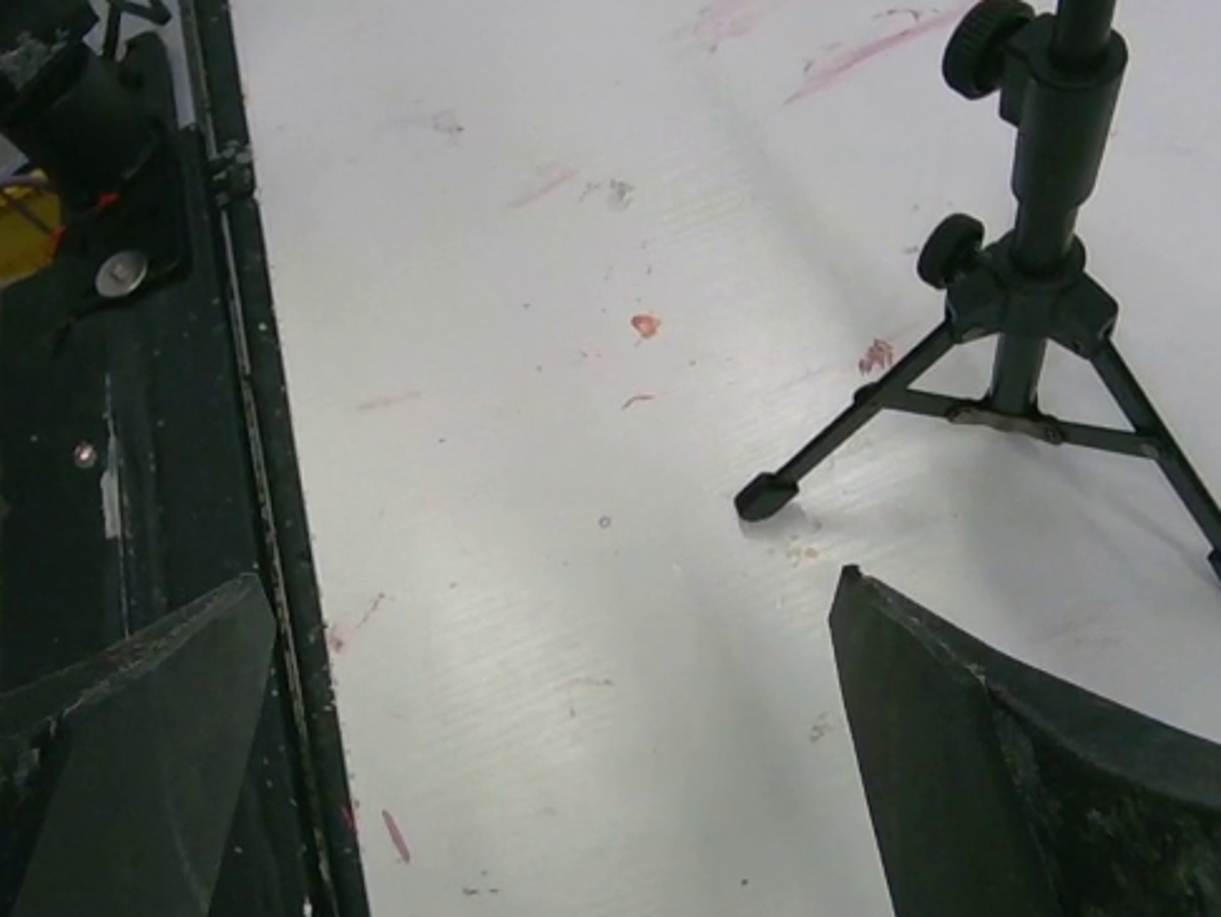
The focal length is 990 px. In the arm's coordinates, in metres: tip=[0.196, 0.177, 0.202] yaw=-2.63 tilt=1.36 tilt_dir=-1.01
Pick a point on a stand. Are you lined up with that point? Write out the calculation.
Stand: at (1021, 290)
Where the gripper would land if lowered vertically: (727, 805)
Offset right in the image ≈ 0.099 m
Offset up in the image ≈ 0.109 m
Image right, in the arm's axes = (cos(yaw), sin(yaw)) = (cos(-2.63), sin(-2.63)) = (-0.872, -0.490)
Image up, in the arm's axes = (-sin(yaw), cos(yaw)) = (0.490, -0.872)
Move = offset right * image right + offset up * image up = 0.099 * (-0.872, -0.490) + 0.109 * (0.490, -0.872) = (-0.033, -0.144) m
Target = tip + move = (0.196, 0.177) + (-0.033, -0.144) = (0.163, 0.033) m
Distance to move = sqrt((-0.033)^2 + (-0.144)^2) = 0.148 m
Lined up (within 0.02 m)? 0.148 >= 0.02, so no
